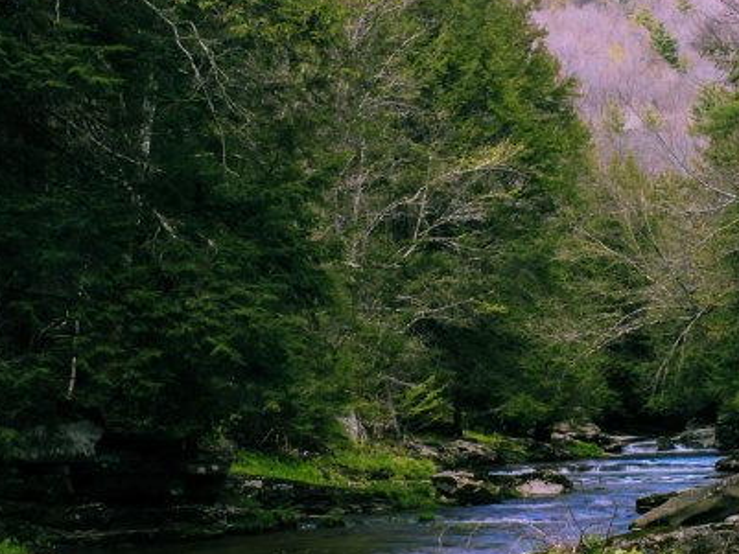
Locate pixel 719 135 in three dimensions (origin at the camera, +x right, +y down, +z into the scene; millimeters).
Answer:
(8963, -3632, 32771)

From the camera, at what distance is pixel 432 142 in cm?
3530

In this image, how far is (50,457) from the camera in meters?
18.1

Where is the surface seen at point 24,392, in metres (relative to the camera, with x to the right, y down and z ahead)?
(-4.38, 1.48, 17.24)

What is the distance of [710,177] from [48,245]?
63.0ft

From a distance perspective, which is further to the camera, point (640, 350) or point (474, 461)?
point (640, 350)

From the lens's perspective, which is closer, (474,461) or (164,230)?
(164,230)

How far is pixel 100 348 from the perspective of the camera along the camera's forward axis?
16924 millimetres

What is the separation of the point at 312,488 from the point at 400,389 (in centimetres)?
1092

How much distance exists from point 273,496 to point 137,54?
7.12 meters

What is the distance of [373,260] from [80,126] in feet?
41.5

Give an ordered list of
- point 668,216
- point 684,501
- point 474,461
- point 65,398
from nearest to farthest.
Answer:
point 684,501, point 65,398, point 474,461, point 668,216

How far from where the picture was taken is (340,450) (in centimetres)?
2685

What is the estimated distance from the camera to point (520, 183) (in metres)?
37.2

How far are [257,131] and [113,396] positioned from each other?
184 inches

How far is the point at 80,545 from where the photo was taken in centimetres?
1727

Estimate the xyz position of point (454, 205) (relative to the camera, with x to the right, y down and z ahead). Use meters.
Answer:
(2.13, -1.81, 32.78)

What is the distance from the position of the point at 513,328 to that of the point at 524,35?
13549 millimetres

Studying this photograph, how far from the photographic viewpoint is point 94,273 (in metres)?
17.3

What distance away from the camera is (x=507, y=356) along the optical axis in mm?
36176

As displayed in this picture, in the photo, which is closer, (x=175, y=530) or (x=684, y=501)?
(x=684, y=501)

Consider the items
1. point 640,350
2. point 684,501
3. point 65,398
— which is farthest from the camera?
point 640,350

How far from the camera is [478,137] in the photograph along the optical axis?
37.2 m
